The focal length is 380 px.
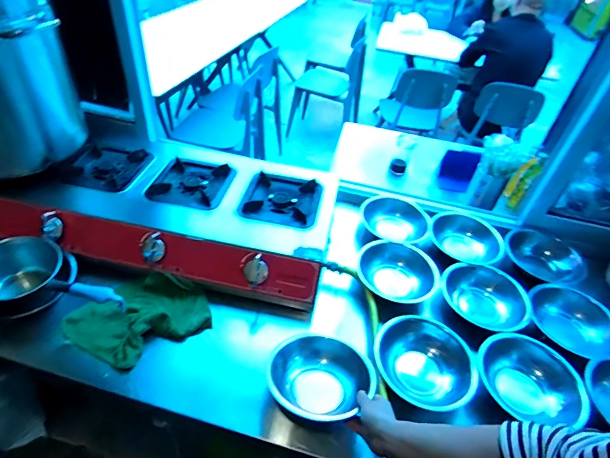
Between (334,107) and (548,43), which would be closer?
(548,43)

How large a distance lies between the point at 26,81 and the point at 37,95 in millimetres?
33

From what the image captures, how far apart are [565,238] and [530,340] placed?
37.9 centimetres

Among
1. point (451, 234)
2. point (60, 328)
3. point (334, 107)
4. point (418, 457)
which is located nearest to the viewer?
point (418, 457)

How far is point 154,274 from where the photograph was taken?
810mm

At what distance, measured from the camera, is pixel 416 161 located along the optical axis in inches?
53.65

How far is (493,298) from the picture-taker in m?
0.870

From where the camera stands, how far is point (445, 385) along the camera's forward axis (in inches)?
27.45

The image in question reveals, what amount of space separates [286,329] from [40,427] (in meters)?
0.984

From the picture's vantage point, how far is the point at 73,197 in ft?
2.955

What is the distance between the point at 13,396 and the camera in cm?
117.7

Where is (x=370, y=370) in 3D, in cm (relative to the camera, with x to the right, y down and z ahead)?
(11.7, 25.5, 68.9)

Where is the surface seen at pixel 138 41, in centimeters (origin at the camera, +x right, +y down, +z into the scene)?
(-43.9, -49.4, 99.0)

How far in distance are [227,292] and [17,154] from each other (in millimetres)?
544

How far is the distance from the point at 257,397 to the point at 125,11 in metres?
0.954

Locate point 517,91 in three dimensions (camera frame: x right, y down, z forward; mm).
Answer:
(1078, -698, 1927)

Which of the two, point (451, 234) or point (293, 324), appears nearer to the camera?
point (293, 324)

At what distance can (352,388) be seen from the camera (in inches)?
26.83

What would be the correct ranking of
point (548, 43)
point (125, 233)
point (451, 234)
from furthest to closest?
point (548, 43) → point (451, 234) → point (125, 233)

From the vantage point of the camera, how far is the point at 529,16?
6.388 ft

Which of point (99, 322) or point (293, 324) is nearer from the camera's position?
point (99, 322)

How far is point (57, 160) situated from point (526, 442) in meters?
1.000

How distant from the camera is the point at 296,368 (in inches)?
26.61
